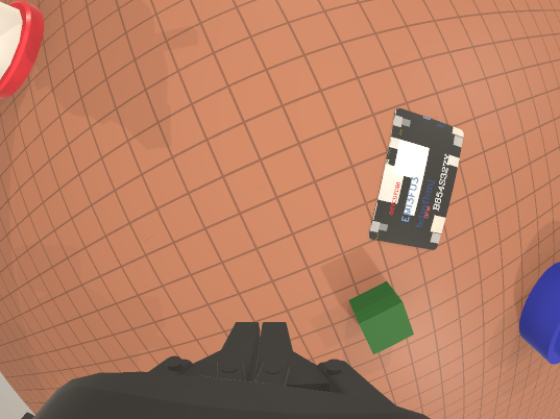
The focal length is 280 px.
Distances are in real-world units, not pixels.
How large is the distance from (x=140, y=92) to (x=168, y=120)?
3.0 cm

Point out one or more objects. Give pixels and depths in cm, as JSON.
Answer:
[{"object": "cube", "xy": [382, 317], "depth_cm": 15.5}, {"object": "card", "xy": [416, 181], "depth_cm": 16.7}]

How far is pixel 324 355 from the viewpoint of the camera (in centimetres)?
19.5

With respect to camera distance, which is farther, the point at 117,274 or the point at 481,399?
the point at 481,399

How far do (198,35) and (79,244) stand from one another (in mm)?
172

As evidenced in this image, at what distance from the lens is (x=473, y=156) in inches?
6.46

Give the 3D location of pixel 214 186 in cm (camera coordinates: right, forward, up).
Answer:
(-4.0, 17.0, 1.4)

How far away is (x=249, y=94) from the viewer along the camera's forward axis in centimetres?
15.9

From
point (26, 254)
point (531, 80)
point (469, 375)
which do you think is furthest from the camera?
point (469, 375)

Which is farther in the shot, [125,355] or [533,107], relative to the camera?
[125,355]

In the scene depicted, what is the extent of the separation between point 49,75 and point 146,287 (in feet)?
0.607

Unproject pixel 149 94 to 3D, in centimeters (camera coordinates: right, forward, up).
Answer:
(-8.4, 15.9, 7.4)

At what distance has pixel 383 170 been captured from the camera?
0.167 m

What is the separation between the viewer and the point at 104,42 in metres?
0.150

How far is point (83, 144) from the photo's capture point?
0.165 meters

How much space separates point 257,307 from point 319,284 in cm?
4.6

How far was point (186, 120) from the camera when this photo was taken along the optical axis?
0.532ft

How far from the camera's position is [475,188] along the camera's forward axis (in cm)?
16.8
